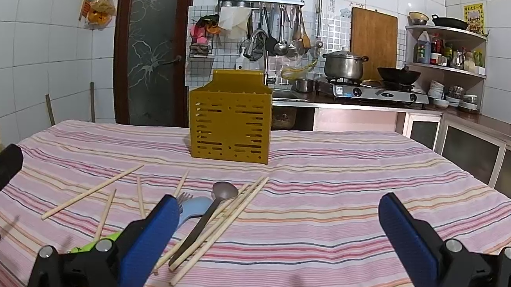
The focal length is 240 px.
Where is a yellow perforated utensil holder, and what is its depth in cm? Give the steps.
Position in the image: (230, 112)
Edge pixels: (188, 113), (271, 117)
Size in pixels = sqrt((271 - 188)**2 + (117 - 113)**2) = 83 px
True size ~ 15.4 cm
Distance from the camera = focal length * true size / size in pixels = 240 * 15.4 / 83 = 44.5 cm
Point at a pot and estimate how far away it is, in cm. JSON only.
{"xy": [343, 64], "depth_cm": 135.5}
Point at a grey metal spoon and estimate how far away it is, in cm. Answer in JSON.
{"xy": [223, 191], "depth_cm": 30.8}
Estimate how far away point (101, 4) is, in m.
1.27
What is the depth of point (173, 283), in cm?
16.0
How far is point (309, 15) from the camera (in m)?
1.63
